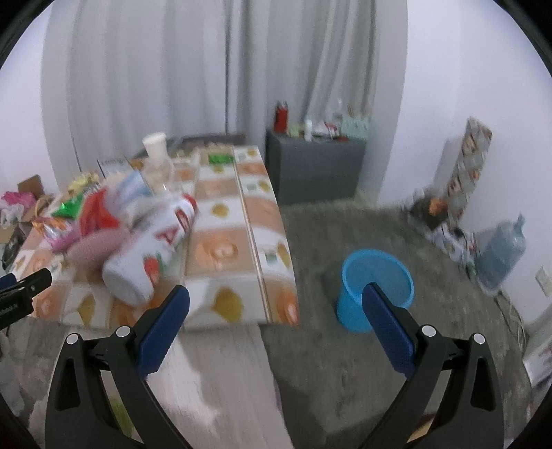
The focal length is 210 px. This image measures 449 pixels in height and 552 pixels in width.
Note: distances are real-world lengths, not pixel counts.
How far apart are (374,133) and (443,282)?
3.312 feet

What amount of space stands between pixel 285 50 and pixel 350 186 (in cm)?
98.3

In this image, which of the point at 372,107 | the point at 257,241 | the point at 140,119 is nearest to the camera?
the point at 257,241

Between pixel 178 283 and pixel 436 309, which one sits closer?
pixel 178 283

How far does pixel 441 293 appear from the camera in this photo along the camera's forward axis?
0.764 m

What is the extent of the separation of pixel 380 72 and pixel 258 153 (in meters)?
1.143

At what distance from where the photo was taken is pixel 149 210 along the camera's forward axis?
0.266 m

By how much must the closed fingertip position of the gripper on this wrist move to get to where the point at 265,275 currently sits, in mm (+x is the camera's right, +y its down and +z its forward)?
(-11, 24, 142)

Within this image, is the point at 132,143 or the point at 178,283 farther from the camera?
the point at 132,143

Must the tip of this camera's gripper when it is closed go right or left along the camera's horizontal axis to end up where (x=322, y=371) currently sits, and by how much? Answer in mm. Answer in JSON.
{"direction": "right", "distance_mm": 154}

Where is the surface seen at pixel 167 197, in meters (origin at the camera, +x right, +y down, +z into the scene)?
(-0.160, -0.047, 0.291)

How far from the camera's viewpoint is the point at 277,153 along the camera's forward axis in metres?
1.120

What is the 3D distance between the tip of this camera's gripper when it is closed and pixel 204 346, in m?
0.143

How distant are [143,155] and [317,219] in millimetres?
980

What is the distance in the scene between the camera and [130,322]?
188 millimetres

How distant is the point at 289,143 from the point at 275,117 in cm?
29.4

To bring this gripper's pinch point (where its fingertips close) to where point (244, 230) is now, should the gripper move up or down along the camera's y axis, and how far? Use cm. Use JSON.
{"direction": "up", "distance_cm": 3.4}

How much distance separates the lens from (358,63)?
1061mm

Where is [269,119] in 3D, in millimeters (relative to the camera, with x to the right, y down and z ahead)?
(-21, -675, 1197)

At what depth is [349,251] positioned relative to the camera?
39.27 inches

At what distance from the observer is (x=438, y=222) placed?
37.82 inches

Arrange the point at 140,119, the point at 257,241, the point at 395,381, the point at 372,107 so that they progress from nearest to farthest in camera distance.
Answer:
the point at 257,241 → the point at 395,381 → the point at 140,119 → the point at 372,107

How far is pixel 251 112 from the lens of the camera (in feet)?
3.621

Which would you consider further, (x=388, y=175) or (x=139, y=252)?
(x=388, y=175)

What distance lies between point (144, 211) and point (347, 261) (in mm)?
581

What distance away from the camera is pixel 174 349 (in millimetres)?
189

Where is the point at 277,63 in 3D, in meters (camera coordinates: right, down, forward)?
(0.023, -0.982, 0.983)
